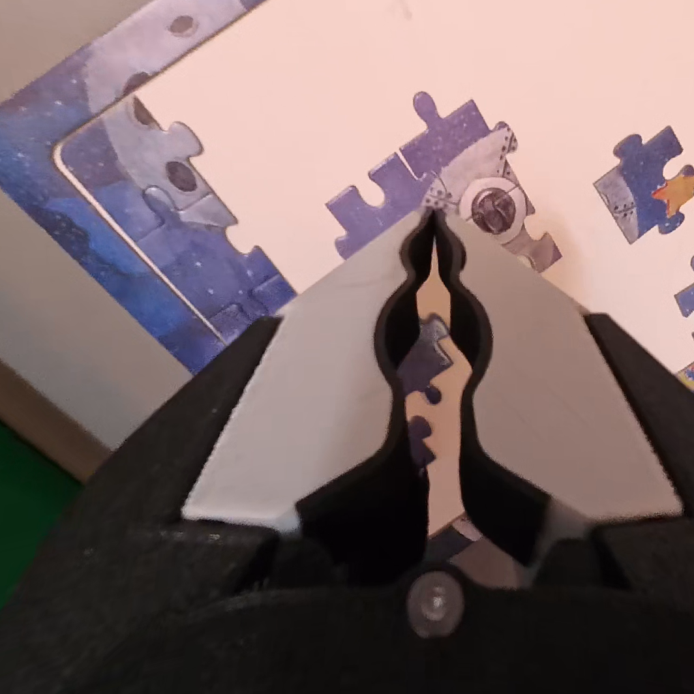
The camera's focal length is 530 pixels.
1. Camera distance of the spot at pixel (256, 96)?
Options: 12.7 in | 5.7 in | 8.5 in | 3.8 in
5.7 in
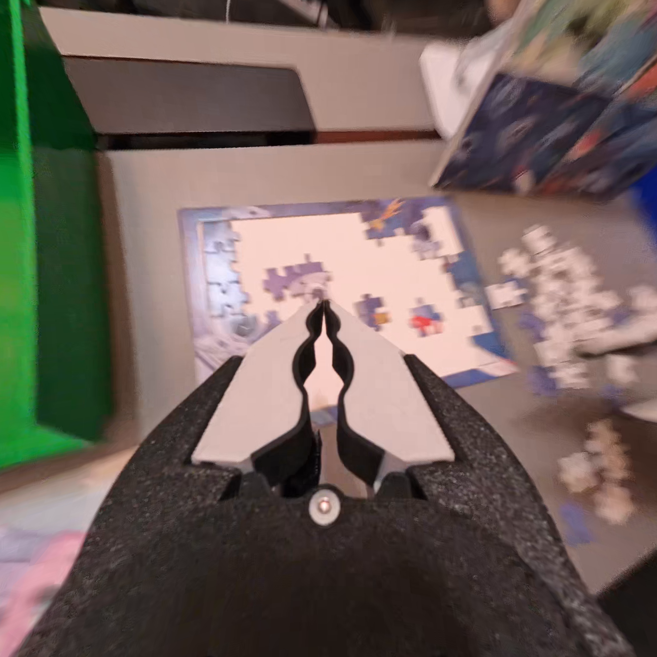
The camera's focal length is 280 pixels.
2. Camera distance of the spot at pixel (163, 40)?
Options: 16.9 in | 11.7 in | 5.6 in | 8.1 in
11.7 in
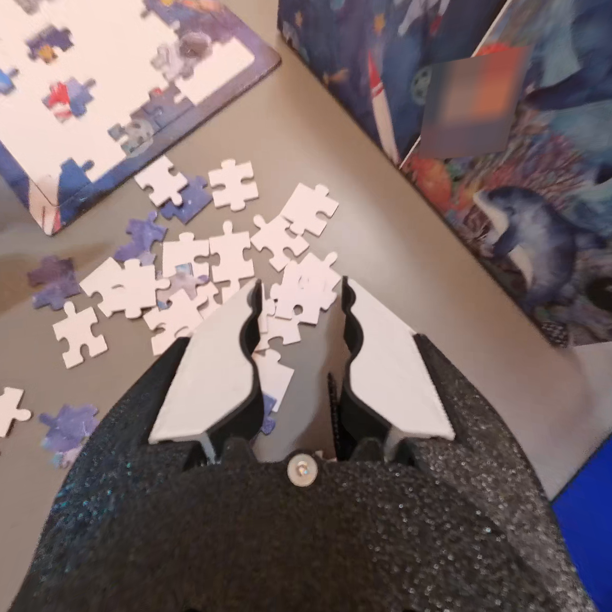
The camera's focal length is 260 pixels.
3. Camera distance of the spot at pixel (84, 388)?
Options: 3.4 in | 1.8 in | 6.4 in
6.4 in
